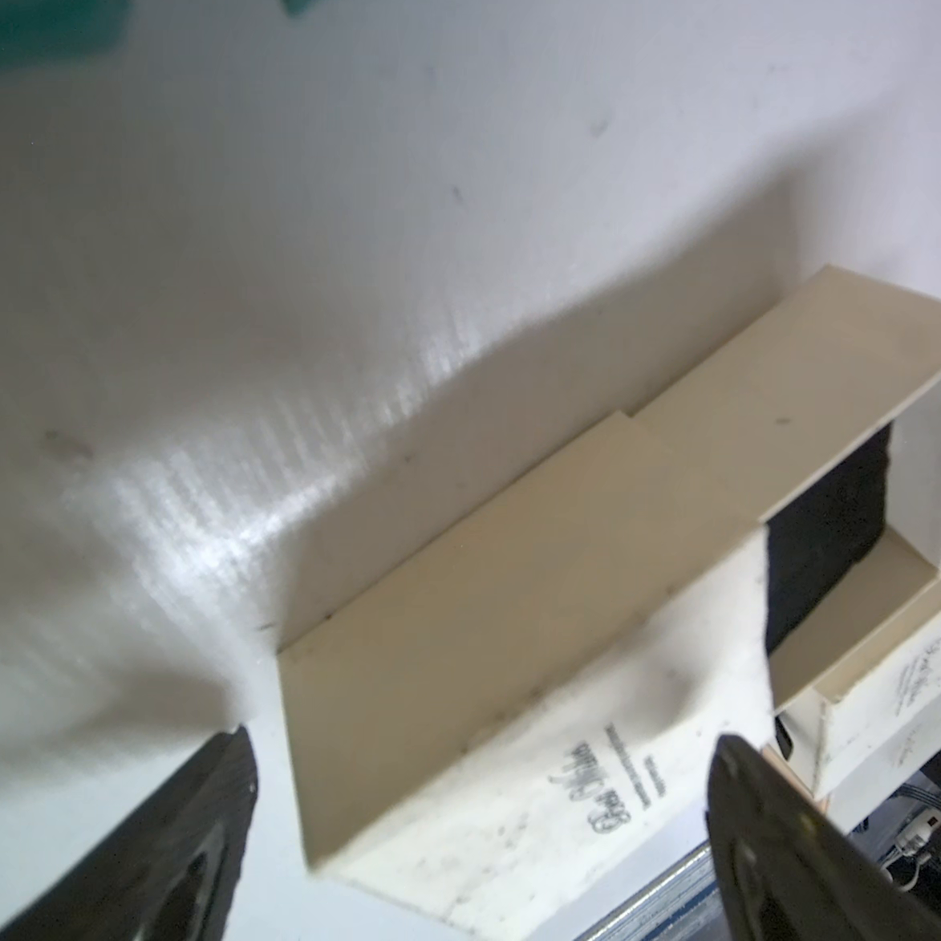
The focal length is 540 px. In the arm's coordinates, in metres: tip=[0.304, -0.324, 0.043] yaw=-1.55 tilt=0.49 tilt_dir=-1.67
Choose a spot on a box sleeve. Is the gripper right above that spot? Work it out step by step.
Box sleeve: pixel (460, 643)
Where the gripper would land: (476, 758)
Error right in the picture: about -0.001 m
Error up in the picture: about 0.024 m
Picture right, in the arm's axes = (cos(yaw), sin(yaw)) = (cos(-1.55), sin(-1.55)) = (0.021, -1.000)
Picture up, in the arm's axes = (-sin(yaw), cos(yaw)) = (1.000, 0.021)
Move = error right * picture right + error up * picture up = -0.001 * (0.021, -1.000) + 0.024 * (1.000, 0.021) = (0.024, 0.002) m
Goal = tip + move = (0.304, -0.324) + (0.024, 0.002) = (0.328, -0.322) m
Length of the move = sqrt(0.024^2 + 0.002^2) = 0.024 m
Lined up (within 0.02 m)? 0.024 >= 0.02, so no
